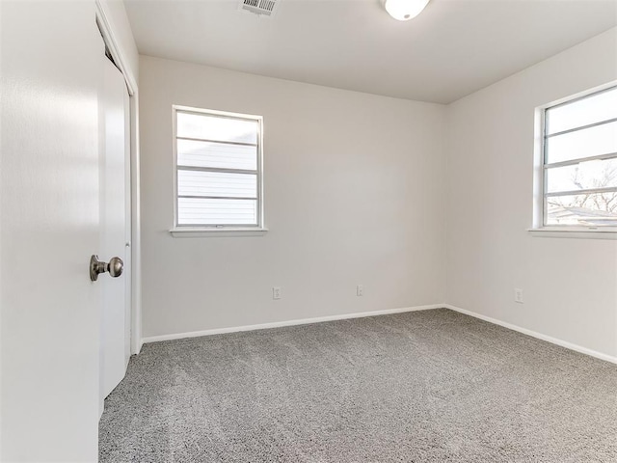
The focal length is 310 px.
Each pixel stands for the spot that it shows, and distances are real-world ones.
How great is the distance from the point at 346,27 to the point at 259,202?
1704mm

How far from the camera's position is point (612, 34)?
7.80ft

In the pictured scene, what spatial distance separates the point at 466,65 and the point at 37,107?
3.39 m

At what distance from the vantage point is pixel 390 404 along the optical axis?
1.83 metres

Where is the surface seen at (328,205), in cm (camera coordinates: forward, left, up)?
(343, -22, 28)

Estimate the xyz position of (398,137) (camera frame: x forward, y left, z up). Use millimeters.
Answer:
(3744, -1089, 1136)

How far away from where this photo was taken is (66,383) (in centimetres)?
64

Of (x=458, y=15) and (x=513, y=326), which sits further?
(x=513, y=326)

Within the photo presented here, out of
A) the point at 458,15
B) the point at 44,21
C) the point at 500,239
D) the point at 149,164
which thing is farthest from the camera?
the point at 500,239

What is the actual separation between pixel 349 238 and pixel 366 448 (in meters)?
2.27

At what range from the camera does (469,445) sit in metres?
1.50

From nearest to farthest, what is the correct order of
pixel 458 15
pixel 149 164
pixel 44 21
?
pixel 44 21, pixel 458 15, pixel 149 164

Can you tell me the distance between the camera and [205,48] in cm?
265

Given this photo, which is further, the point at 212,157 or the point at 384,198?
the point at 384,198

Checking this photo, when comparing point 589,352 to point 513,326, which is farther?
point 513,326

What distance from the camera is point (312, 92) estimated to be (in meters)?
3.34

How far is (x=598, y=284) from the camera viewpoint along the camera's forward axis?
2518 millimetres

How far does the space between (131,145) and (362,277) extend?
2623mm

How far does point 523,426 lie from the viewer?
163cm

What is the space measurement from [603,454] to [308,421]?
139 centimetres

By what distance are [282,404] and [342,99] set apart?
304 centimetres

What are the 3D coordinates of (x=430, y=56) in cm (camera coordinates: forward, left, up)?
(279, -110, 157)

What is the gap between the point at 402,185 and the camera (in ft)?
12.4
